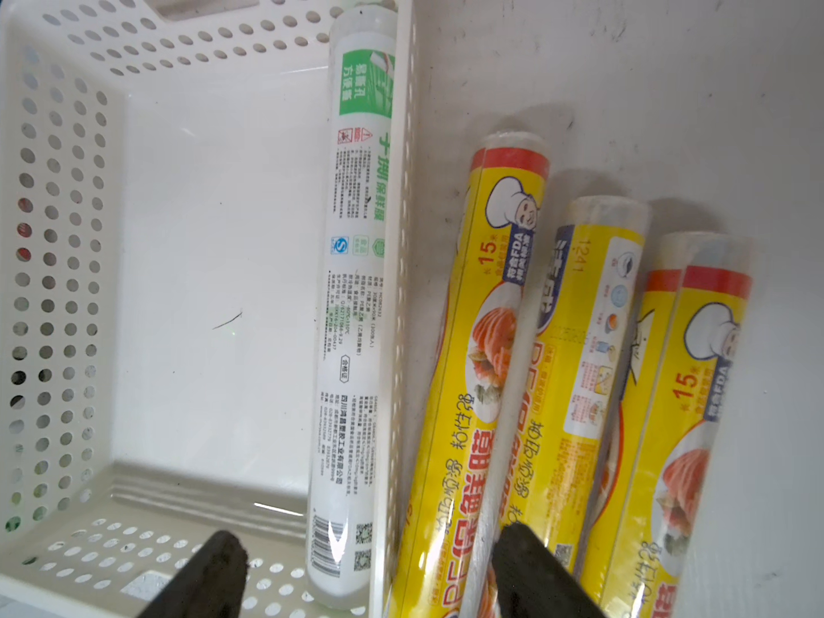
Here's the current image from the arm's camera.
1. How far must the arm move sideways so the gripper is aligned with the white basket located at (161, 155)? Report lengths in centimeters. Digits only. Positive means left.
+15.1
2. So how far away from us is the white basket in this picture? Report lengths in centimeters. Digits only.
29.4
3. To point directly at the white basket, which way does the arm need to shift in the wrist camera view, upward or downward?
up
